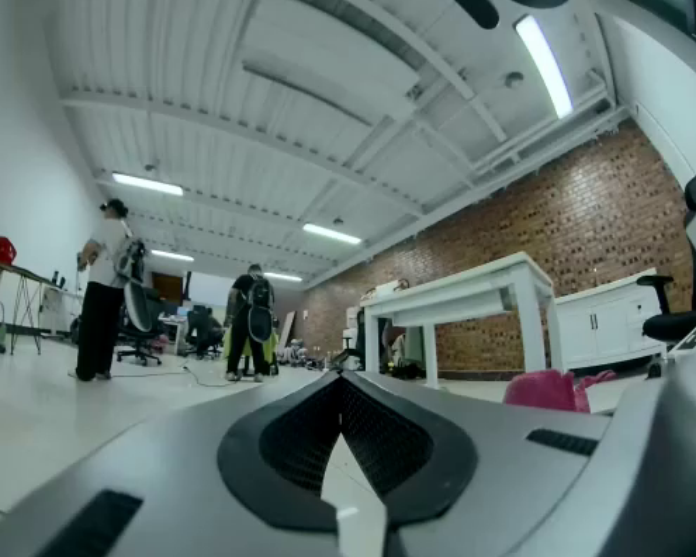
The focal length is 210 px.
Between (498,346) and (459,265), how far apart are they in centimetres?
121.4

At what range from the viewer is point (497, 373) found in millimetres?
2179

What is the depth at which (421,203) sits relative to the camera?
11.626 ft

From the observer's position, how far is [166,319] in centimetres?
379.2

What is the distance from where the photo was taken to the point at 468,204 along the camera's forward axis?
2868mm

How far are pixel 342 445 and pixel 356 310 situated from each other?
11.378ft

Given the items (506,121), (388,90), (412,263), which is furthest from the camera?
(412,263)

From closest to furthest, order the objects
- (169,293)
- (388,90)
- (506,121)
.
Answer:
(388,90) < (506,121) < (169,293)

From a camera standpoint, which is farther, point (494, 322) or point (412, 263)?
point (412, 263)

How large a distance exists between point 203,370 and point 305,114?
11.725 feet

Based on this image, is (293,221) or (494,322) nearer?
(494,322)

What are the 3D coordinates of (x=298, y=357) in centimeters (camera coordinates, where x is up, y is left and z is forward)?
(-186.9, 112.8, 474.9)

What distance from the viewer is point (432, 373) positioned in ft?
4.14

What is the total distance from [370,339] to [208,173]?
331.0 cm

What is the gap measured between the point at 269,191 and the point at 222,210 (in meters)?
0.94

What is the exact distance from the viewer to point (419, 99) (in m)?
1.74

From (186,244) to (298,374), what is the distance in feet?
14.86

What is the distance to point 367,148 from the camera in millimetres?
2434

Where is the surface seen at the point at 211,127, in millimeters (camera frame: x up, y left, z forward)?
(1686, 1507, 1776)

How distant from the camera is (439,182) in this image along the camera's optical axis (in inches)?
118.15

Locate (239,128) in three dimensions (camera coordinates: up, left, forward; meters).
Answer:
(1.742, 1.242, 1.959)

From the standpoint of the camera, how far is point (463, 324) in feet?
8.88
